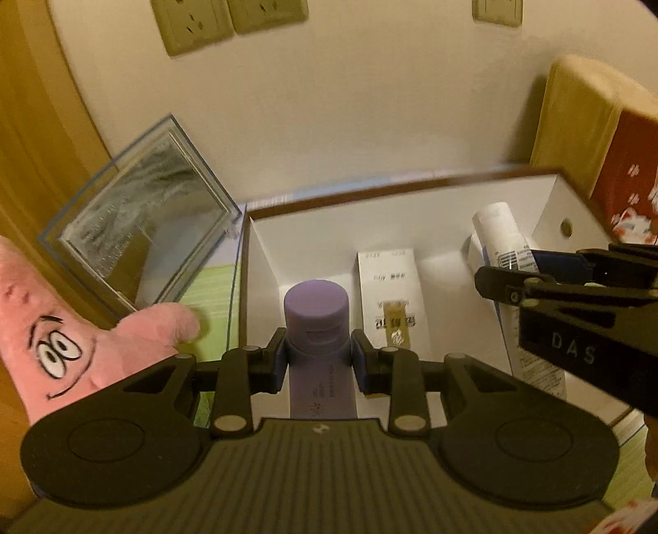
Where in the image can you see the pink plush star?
[54, 324]

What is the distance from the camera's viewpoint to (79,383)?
0.14 m

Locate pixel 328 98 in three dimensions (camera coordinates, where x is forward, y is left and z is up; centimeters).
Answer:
(34.6, -1.0, 20.4)

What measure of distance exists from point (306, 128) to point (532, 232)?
0.33 metres

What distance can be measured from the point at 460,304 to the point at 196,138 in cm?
37.9

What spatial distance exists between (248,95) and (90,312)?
0.31m

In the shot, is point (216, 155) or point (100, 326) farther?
point (216, 155)

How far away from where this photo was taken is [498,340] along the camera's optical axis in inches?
10.38

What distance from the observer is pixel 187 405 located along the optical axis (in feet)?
0.24

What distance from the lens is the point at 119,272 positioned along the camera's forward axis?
27.8 cm

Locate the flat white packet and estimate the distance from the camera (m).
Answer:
(389, 287), 0.283 m

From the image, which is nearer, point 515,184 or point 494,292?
point 494,292

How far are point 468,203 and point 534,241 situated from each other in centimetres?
14.5

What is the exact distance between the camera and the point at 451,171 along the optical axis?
451 mm

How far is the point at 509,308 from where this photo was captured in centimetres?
13.8

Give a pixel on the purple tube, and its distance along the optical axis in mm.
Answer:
(315,328), 117 mm

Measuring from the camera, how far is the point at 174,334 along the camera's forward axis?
238 millimetres

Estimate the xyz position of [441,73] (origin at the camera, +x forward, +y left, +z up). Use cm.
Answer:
(32.6, -15.9, 24.7)

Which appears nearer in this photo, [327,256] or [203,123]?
[327,256]

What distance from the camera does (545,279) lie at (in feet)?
0.37
